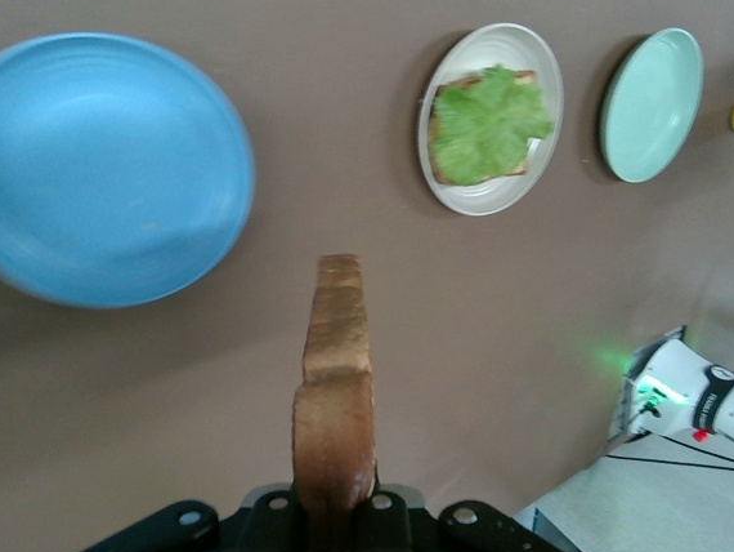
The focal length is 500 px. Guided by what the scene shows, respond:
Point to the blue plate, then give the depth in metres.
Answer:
(92, 172), 0.371 metres

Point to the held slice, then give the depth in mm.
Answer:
(338, 404), 127 mm

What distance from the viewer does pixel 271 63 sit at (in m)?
0.41

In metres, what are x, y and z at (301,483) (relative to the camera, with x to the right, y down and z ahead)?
(-0.016, 0.051, 0.124)

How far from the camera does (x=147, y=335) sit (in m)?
0.45

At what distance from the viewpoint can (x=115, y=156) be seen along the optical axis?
375 mm

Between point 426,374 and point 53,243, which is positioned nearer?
point 53,243

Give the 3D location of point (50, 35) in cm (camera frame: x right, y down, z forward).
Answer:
(-21.3, -16.2, 33.4)

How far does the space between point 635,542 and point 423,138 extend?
0.90m

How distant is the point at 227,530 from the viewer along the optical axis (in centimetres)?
11.5

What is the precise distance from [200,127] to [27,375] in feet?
0.81

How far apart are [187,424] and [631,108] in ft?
2.23

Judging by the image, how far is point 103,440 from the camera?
46.2 cm

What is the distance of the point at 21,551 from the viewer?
0.46 metres

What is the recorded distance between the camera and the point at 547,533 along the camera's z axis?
38.68 inches

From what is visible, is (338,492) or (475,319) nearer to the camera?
(338,492)

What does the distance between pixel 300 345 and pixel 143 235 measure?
20.3cm

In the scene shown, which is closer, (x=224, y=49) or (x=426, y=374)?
(x=224, y=49)

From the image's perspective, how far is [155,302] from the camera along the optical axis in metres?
0.44
